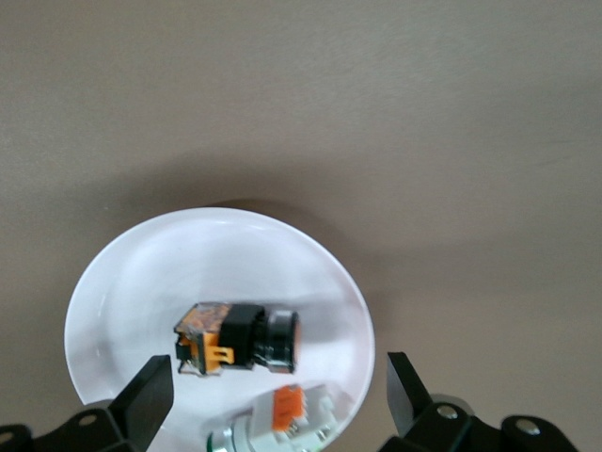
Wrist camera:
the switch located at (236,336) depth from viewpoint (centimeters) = 20
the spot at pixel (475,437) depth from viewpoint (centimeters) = 10
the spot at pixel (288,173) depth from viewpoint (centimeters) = 21
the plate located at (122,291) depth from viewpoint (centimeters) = 22
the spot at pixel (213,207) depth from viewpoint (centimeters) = 22
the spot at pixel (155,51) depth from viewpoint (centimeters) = 19
